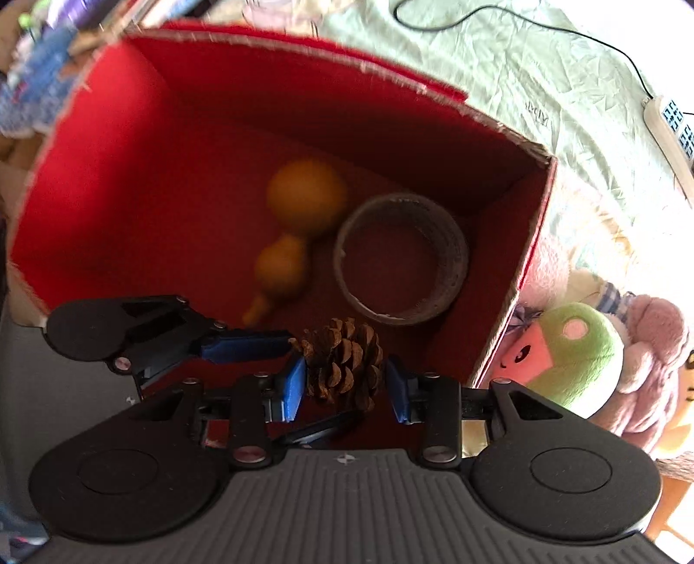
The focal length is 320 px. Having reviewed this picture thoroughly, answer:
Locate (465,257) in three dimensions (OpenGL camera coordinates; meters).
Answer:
(0.070, 0.010, -0.183)

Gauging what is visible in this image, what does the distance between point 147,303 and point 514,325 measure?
0.210m

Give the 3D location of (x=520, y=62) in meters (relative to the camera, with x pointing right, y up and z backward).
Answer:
(0.190, 0.232, -0.257)

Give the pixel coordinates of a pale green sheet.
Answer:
[542,74]

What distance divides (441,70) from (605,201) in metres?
0.209

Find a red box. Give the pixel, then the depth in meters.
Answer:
(130, 143), 0.199 meters

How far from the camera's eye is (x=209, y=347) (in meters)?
0.143

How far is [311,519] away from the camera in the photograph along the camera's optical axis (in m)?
0.038

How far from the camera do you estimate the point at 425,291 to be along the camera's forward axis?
0.750 feet

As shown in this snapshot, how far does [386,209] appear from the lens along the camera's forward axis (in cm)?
20.0

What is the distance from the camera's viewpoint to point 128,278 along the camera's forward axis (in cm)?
23.9

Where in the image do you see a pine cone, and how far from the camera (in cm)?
(343, 365), 12.3 cm

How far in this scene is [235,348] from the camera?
15.3 cm

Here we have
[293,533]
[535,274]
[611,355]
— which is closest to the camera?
[293,533]

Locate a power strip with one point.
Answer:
(668, 130)

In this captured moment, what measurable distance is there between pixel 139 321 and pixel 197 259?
121 mm

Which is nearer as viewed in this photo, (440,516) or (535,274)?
(440,516)

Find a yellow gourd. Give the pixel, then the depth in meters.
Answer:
(299, 217), 0.195 meters

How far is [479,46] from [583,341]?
309mm

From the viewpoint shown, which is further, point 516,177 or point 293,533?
point 516,177

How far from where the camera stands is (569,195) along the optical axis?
0.239m

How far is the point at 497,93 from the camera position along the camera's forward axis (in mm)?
251
